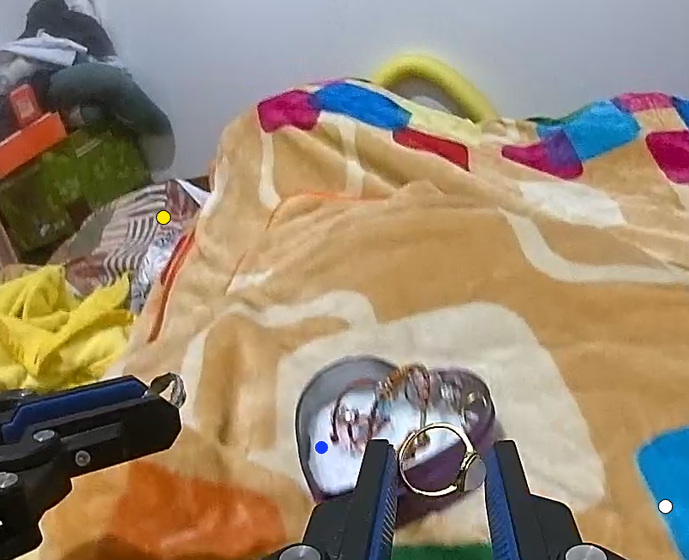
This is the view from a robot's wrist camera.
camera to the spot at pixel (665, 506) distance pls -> Approximately 182 mm.
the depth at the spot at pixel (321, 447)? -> 246 mm from the camera.
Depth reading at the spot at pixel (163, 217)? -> The depth is 1102 mm.
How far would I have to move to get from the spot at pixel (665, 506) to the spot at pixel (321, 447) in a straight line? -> That's roughly 162 mm.
